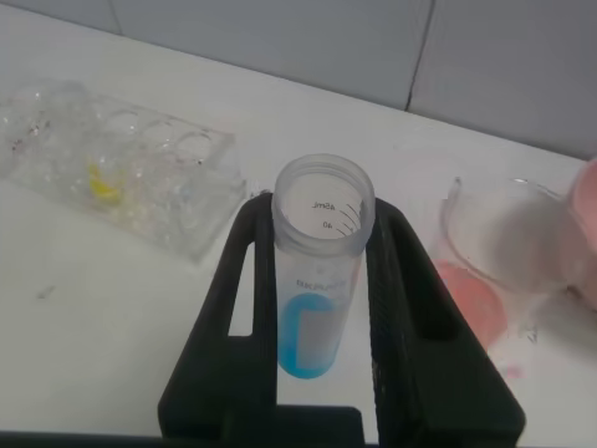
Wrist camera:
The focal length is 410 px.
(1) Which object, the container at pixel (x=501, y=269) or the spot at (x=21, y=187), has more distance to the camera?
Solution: spot at (x=21, y=187)
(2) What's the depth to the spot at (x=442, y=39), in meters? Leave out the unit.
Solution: 0.377
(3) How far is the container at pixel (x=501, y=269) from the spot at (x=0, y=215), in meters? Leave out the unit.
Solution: 0.444
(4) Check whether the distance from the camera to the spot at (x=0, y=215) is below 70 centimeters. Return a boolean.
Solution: True
